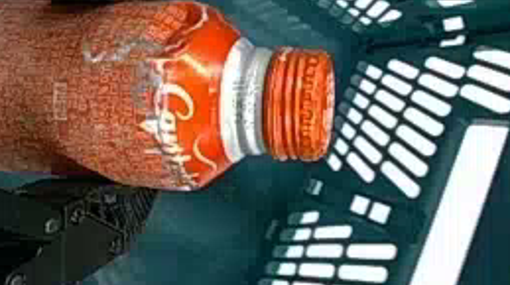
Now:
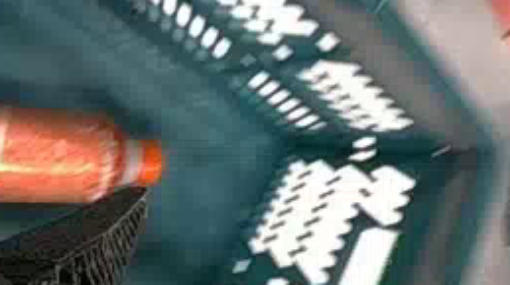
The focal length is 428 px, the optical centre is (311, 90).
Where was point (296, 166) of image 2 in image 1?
[371, 70]
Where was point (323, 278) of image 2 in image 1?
[416, 189]
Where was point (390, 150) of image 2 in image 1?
[488, 28]
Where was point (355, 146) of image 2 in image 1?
[444, 29]
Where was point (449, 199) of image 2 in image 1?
out of view
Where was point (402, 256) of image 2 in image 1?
out of view
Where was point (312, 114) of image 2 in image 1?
[381, 0]
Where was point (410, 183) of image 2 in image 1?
out of view
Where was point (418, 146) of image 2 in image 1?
out of view
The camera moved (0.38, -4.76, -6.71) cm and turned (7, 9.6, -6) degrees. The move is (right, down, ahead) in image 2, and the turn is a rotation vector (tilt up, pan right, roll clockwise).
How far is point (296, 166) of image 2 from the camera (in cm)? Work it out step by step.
In image 1: (371, 70)
Lens distortion: small
With the camera's turn undone = (371, 70) rotated by (-7, -9.6, 6) degrees = (298, 125)
Parallax in y = 125 - 166 = -41 px
Pixels from centre = 125 - 90 = 35 px
Depth = (focal length * move down - pixels from centre * move ahead) / parallax = (428 * (-4.76) - 35 * (-6.71)) / (-41) = (-2037.28 - (-234.85)) / (-41) = -1802.43 / (-41) = 44.0 cm
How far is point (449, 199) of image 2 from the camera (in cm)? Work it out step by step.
In image 1: out of view, so can't triangulate
Estimated depth: about 29.0 cm
